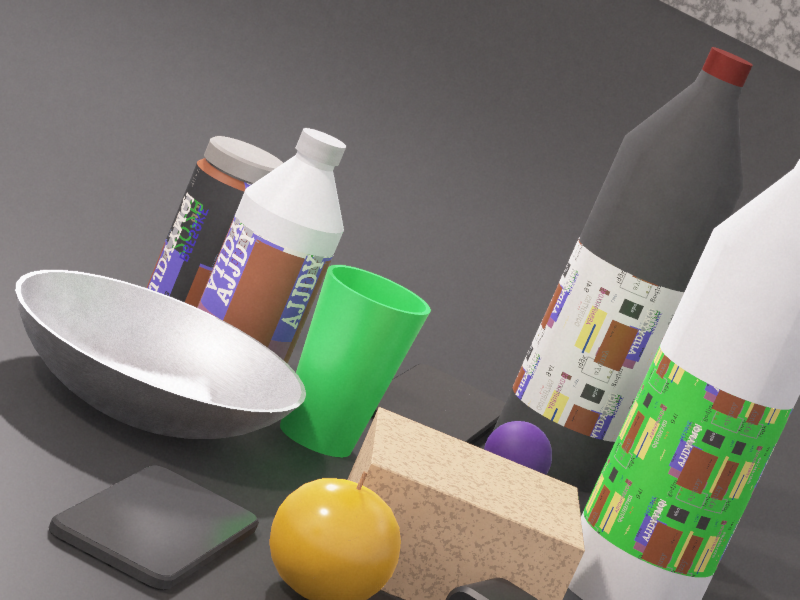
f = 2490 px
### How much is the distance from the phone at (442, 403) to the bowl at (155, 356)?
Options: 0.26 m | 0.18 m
0.26 m

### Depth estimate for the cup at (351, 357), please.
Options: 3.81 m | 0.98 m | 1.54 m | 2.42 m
1.54 m

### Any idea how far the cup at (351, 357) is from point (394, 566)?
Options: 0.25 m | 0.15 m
0.25 m

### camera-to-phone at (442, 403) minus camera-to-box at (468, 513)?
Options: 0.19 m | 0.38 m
0.38 m

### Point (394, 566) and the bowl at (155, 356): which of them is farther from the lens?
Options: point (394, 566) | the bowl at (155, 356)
the bowl at (155, 356)

